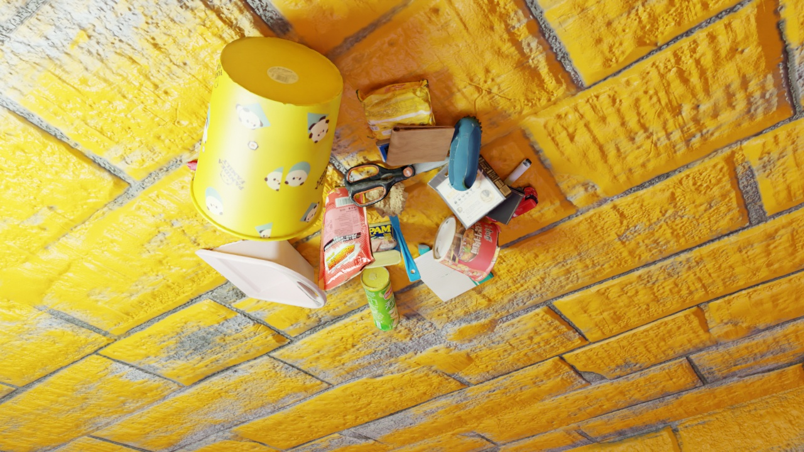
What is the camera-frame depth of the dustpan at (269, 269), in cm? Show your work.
Edge pixels: (195, 253), (314, 273)
Physical size across the view ≈ 27.2 cm
Apparent size = sqrt((314 - 195)^2 + (273 - 253)^2) = 121 px
Focal length ≈ 580 px
Depth = focal length * physical size / apparent size = 580 * 27.2 / 121 = 130.4 cm
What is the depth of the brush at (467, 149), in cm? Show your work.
Edge pixels: (468, 116), (460, 191)
Physical size across the view ≈ 14.0 cm
Apparent size = sqrt((468 - 460)^2 + (191 - 116)^2) = 75 px
Depth = focal length * physical size / apparent size = 580 * 14.0 / 75 = 108.3 cm
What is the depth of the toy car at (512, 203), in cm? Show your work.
Edge pixels: (531, 186), (501, 223)
Physical size across the view ≈ 10.3 cm
Apparent size = sqrt((531 - 501)^2 + (223 - 186)^2) = 48 px
Depth = focal length * physical size / apparent size = 580 * 10.3 / 48 = 124.5 cm
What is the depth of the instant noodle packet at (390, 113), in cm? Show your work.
Edge pixels: (365, 116), (431, 104)
Physical size across the view ≈ 11.8 cm
Apparent size = sqrt((431 - 365)^2 + (116 - 104)^2) = 67 px
Depth = focal length * physical size / apparent size = 580 * 11.8 / 67 = 102.1 cm
